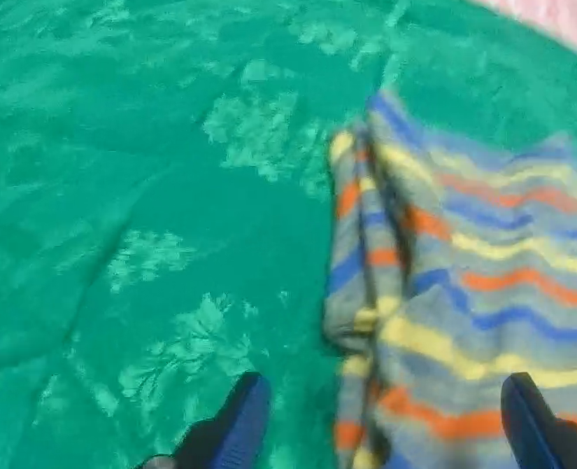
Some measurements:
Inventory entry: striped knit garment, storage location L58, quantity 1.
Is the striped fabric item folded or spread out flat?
Folded
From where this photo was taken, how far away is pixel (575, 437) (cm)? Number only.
6.9
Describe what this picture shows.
A folded grey garment with orange, yellow and blue stripes lies on a green patterned cover, with two dark gripper fingertips at the bottom of the view.
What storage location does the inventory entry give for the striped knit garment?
L58
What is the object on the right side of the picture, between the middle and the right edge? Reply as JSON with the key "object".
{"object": "striped cloth garment"}
